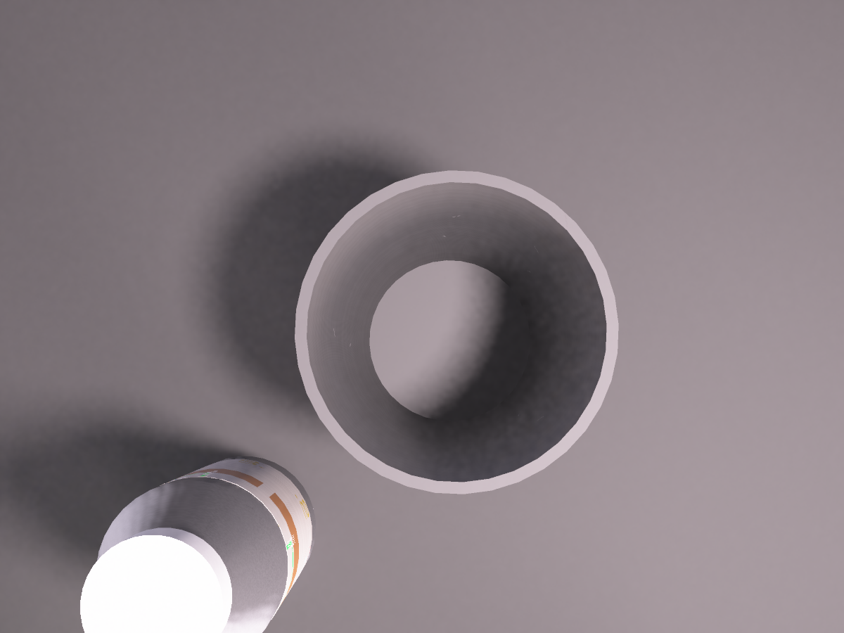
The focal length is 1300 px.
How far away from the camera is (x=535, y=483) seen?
1.361 feet

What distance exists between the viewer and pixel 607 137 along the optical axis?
42.0cm

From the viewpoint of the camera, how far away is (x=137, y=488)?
41.5 centimetres

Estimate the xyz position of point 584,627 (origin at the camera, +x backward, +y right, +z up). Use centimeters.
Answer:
(-41.3, 5.2, -9.9)

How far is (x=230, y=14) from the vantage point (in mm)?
422

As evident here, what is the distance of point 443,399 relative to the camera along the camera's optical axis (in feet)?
1.351

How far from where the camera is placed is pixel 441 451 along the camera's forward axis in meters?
0.363

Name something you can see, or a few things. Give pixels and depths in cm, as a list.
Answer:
- cup (456, 332): 41.3 cm

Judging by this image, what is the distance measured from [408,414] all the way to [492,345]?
0.116 feet

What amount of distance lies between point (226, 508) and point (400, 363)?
11.6cm

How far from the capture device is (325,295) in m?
0.342

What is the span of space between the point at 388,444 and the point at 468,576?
0.084m

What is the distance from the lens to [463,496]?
0.415 meters

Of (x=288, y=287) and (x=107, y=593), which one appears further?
(x=288, y=287)

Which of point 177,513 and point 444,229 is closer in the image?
point 177,513

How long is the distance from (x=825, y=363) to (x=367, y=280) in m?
0.152

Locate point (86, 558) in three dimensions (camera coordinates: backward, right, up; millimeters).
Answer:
(-414, -107, -77)
